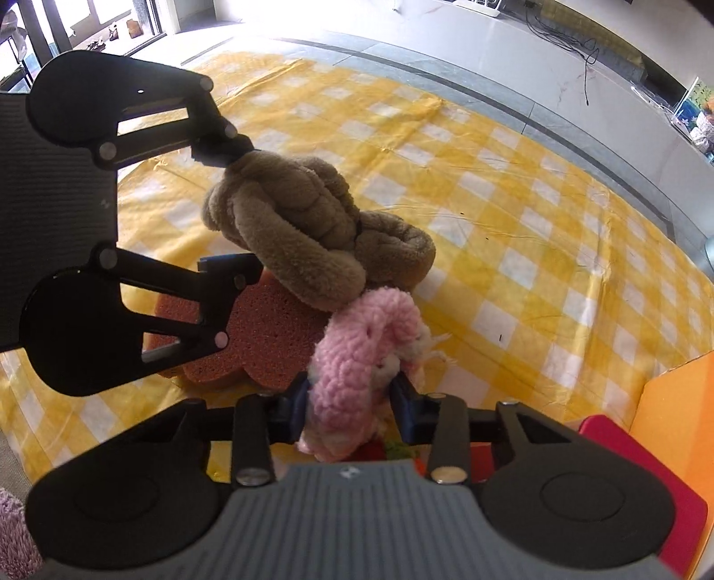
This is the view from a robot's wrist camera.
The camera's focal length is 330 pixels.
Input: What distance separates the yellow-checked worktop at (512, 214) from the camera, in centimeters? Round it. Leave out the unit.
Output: 26
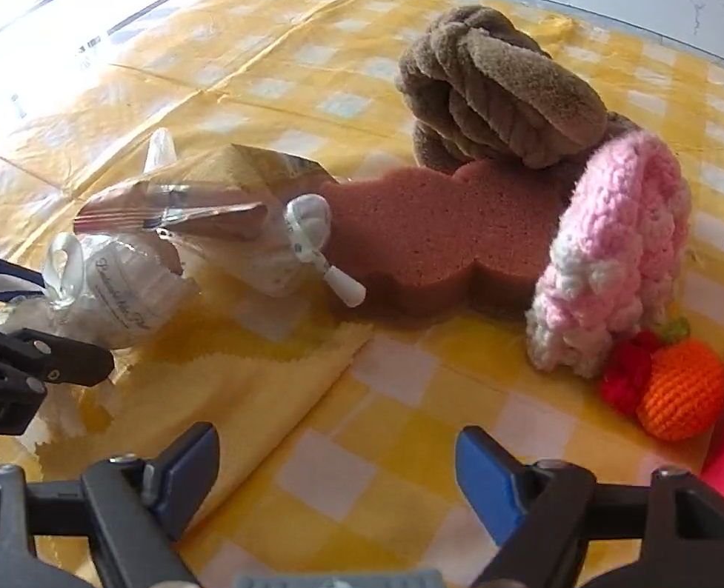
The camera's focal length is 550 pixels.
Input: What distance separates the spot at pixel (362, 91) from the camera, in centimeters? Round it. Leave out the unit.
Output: 37
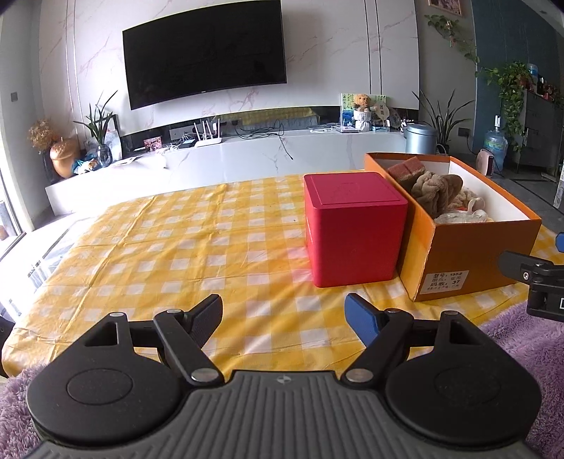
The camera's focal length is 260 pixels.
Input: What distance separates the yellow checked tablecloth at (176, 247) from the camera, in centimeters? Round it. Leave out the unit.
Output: 45
